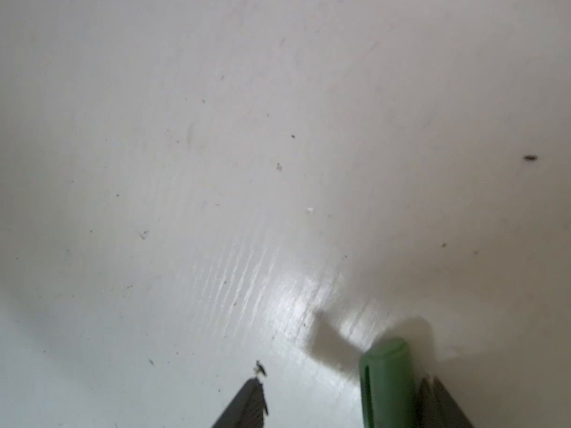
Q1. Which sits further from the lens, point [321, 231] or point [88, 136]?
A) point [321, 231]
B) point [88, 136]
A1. B

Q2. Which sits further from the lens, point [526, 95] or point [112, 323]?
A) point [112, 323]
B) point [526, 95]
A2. A

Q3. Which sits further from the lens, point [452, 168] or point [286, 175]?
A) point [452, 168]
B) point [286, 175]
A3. B

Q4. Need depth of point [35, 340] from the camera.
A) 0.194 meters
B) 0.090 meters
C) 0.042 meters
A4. A

